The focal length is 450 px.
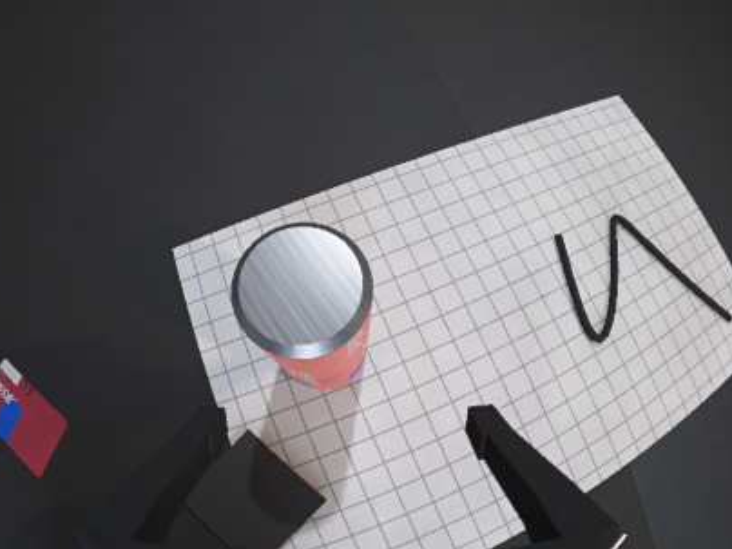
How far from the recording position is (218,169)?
33.0 centimetres

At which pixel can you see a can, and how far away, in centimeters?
(307,301), 15.6 centimeters

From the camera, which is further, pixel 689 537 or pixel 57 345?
pixel 689 537

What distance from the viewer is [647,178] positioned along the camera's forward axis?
33.6 centimetres

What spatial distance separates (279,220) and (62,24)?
1.411 feet

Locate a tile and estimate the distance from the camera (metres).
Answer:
(252, 499), 0.244 metres

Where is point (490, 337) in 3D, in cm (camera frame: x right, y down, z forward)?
(8.3, 4.3, 28.8)

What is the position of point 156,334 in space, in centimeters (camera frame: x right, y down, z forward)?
(-14.4, 4.3, 28.5)

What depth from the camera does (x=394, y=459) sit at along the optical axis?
261mm

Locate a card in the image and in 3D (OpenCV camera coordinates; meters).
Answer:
(22, 417), at (-0.257, 0.114, 0.256)

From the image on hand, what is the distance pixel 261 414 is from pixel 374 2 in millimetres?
402

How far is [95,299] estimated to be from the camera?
0.291 metres

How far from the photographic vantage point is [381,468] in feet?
0.850

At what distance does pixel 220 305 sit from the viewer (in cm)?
29.2

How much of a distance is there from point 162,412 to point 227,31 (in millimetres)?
358

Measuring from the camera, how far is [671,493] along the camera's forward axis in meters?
0.869

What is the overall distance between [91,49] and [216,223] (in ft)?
0.969

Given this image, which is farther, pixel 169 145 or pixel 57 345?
pixel 169 145

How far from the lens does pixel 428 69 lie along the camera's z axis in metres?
0.370

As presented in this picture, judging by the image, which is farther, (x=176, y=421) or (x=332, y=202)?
(x=332, y=202)
